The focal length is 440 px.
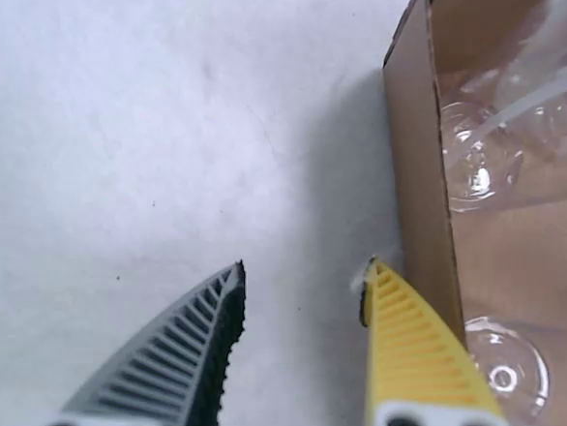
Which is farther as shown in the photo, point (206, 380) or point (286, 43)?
point (286, 43)

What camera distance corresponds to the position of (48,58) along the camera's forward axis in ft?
0.526

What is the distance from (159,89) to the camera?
0.162 m

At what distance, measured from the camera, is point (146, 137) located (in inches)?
6.33

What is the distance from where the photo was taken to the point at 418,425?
0.242 feet

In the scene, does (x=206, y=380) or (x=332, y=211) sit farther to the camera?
(x=332, y=211)

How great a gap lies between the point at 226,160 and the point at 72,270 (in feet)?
0.225

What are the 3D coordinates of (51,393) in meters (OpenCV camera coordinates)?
(-0.082, 0.064, 0.156)

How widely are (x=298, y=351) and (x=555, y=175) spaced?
11.2 centimetres

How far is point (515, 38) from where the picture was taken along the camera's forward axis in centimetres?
14.8

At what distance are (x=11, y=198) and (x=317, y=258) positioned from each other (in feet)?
0.373

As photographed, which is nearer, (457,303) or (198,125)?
(457,303)

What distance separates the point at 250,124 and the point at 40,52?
82 millimetres

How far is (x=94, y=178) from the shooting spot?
6.27 inches

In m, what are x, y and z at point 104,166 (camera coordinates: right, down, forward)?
(-0.066, -0.017, 0.160)

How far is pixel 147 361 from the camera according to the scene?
0.297 feet

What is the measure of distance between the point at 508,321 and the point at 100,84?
169 mm

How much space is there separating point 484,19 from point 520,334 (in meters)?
0.105

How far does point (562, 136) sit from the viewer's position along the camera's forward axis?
162 millimetres

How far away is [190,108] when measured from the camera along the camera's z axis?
162 mm

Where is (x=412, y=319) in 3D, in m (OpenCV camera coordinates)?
(0.030, 0.025, 0.104)
